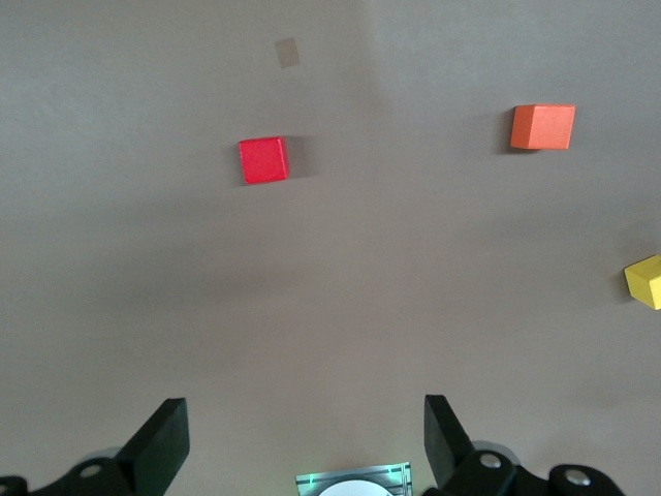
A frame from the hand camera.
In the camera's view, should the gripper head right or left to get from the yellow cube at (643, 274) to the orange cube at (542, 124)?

left

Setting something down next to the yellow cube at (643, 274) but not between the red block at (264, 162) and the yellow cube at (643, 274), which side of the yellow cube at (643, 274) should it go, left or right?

right

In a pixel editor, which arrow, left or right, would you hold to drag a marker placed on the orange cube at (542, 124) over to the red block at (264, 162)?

left

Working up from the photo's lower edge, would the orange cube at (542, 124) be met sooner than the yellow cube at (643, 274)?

no

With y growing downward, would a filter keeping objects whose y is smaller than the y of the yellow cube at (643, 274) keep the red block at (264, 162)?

yes

